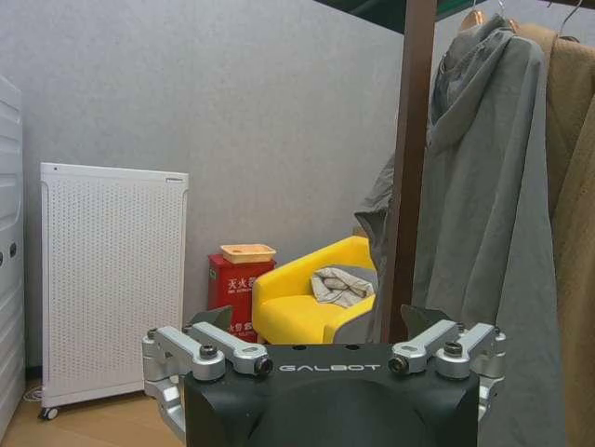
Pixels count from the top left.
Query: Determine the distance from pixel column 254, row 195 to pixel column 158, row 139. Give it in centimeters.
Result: 54.1 cm
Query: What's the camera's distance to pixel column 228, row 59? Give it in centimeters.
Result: It's about 178.8 cm away.
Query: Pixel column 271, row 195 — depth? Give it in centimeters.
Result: 200.6 cm or so.
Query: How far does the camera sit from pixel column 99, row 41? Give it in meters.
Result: It's roughly 1.512 m from the lens.
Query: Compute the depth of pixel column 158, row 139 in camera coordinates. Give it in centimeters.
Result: Approximately 167.3 cm.
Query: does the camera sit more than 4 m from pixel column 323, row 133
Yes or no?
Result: No
